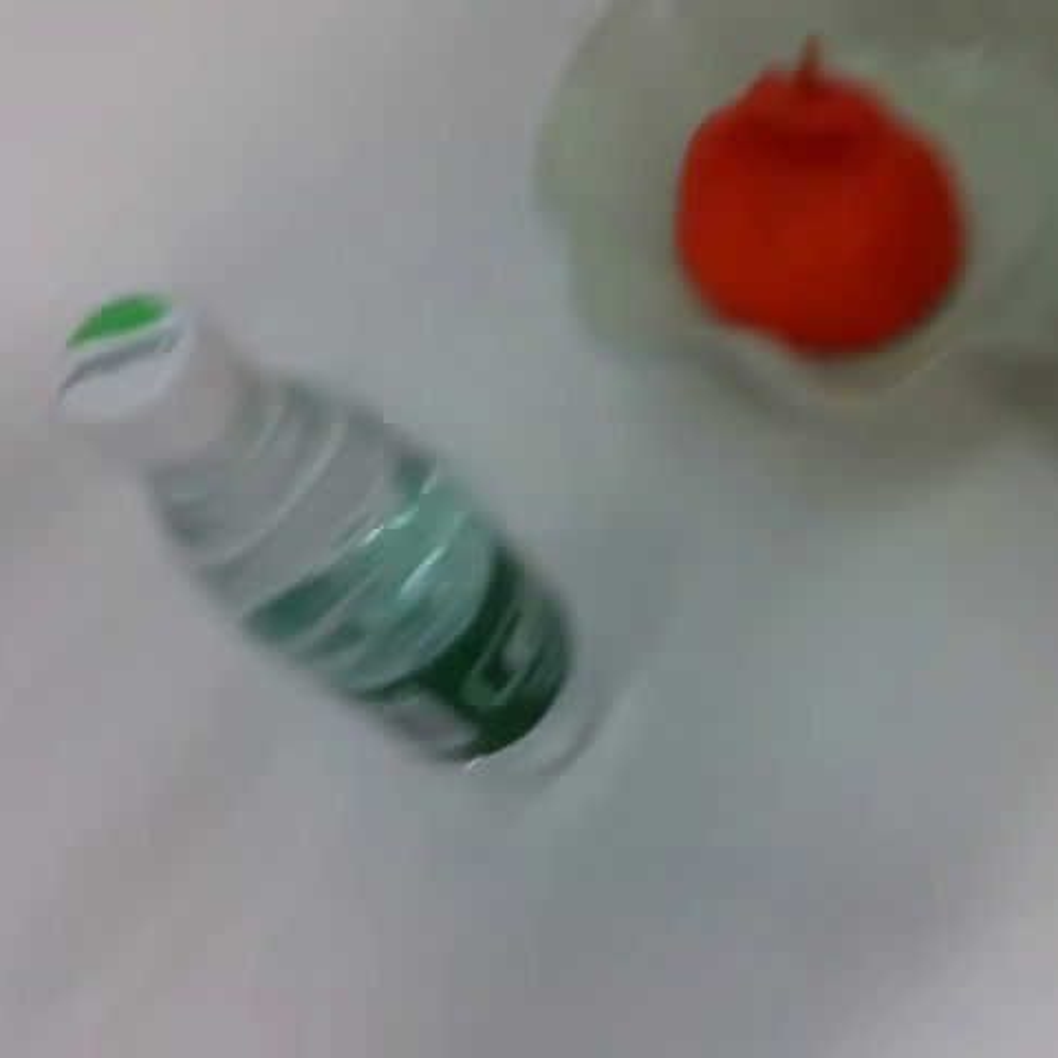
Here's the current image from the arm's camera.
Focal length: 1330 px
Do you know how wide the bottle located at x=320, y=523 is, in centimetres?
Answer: 5.5cm
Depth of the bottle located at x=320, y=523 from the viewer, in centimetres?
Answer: 28.0cm
